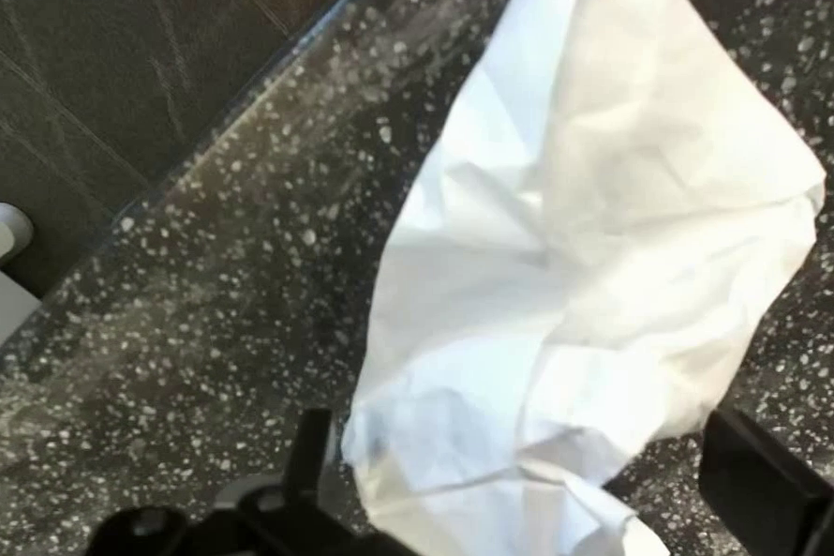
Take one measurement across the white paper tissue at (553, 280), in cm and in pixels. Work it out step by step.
Real span ≈ 8.6 cm
Edges: (401, 212), (738, 363)
Span in the image = √((738 - 401)² + (363 - 212)²) = 369 px
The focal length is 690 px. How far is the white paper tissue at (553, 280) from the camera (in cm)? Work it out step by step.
Distance from the camera = focal length × real span / span in the image = 690 × 8.6 / 369 = 16.1 cm
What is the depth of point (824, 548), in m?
0.096
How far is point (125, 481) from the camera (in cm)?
20.8
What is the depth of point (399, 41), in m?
0.147
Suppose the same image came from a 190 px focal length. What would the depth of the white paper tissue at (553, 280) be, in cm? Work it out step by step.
Distance from the camera = focal length × real span / span in the image = 190 × 8.6 / 369 = 4.4 cm
